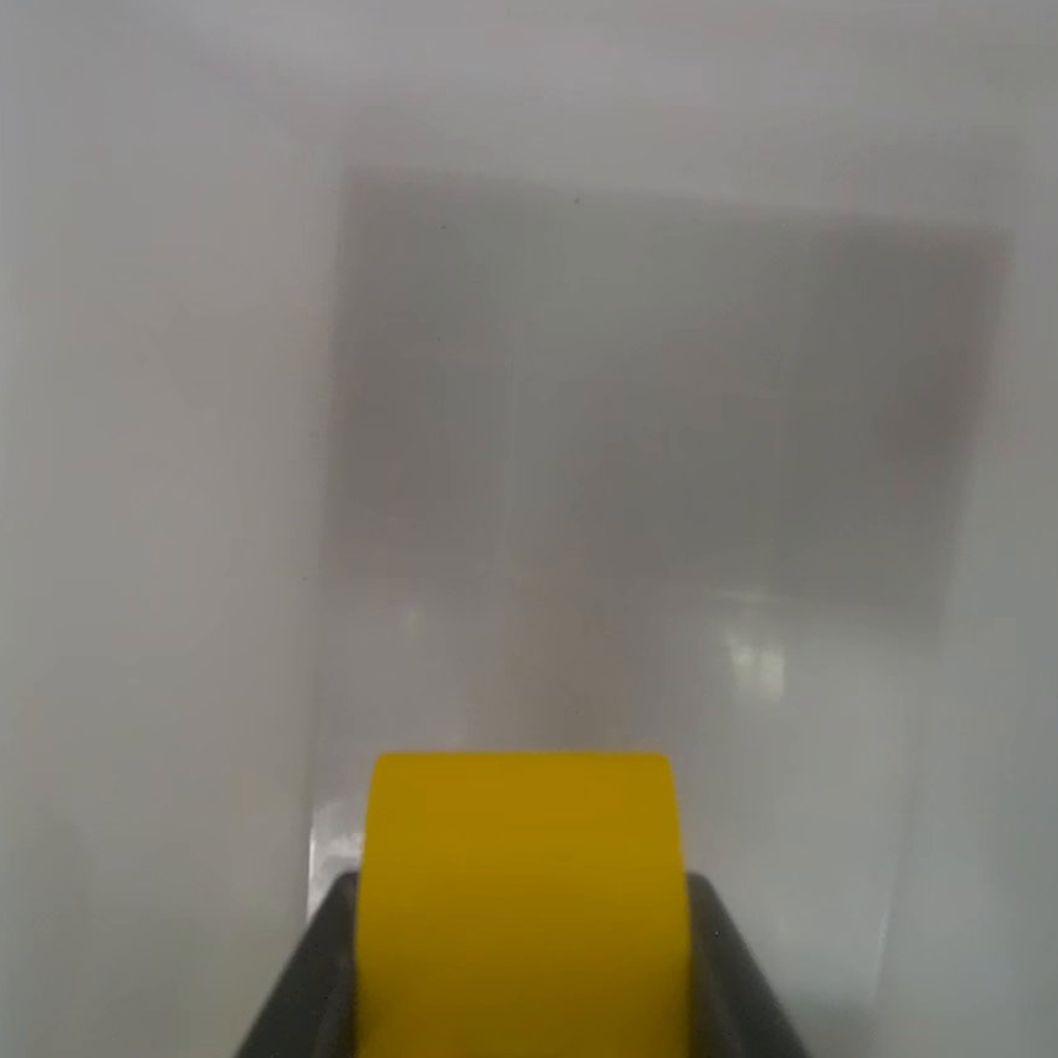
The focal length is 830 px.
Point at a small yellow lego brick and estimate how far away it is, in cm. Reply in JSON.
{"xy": [522, 907], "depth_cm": 7.6}
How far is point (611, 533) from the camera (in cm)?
13.1
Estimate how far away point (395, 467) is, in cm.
13.2
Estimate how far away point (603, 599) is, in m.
0.133
